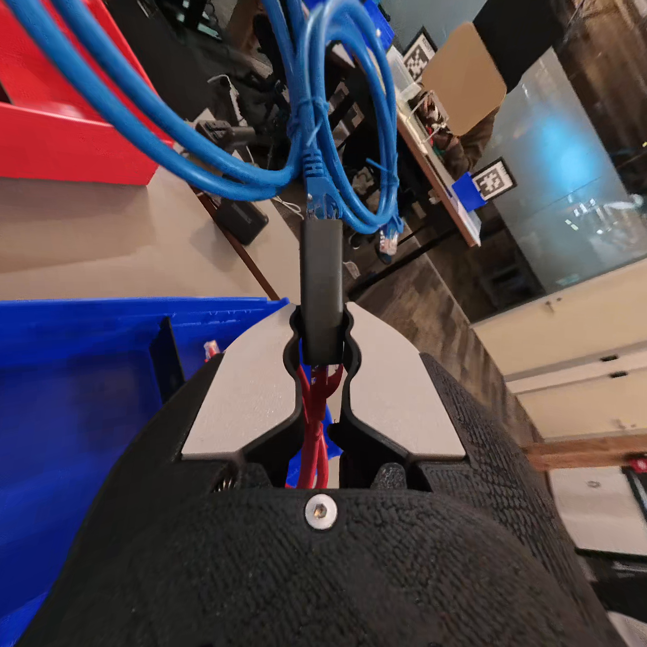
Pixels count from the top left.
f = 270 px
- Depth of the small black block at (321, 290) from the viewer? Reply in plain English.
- From the lens, the small black block at (321, 290) is about 0.109 meters away.
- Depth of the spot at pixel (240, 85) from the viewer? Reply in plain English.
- From the lens, the spot at pixel (240, 85) is about 2.012 meters away.
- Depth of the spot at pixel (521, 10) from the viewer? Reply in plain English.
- From the lens, the spot at pixel (521, 10) is about 0.934 meters away.
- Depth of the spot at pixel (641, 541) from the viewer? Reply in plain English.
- From the lens, the spot at pixel (641, 541) is about 2.692 meters away.
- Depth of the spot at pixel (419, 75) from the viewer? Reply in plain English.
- From the lens, the spot at pixel (419, 75) is about 2.018 meters away.
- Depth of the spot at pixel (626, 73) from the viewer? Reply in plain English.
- From the lens, the spot at pixel (626, 73) is about 2.412 meters away.
